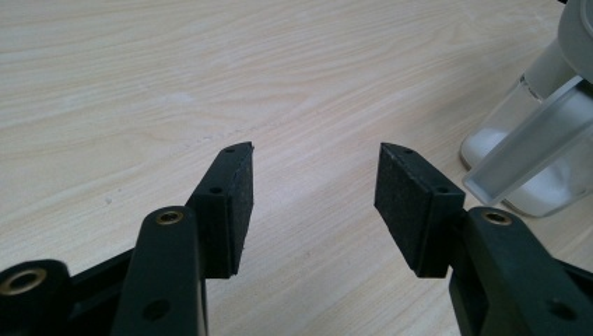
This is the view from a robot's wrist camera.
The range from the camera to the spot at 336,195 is 19 cm.
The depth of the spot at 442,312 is 15 cm.
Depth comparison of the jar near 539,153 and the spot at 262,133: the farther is the spot at 262,133.
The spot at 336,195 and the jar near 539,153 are 10 cm apart.
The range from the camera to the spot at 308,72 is 26 cm.
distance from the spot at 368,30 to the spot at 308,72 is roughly 11 cm
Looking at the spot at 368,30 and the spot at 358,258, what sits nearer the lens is the spot at 358,258.
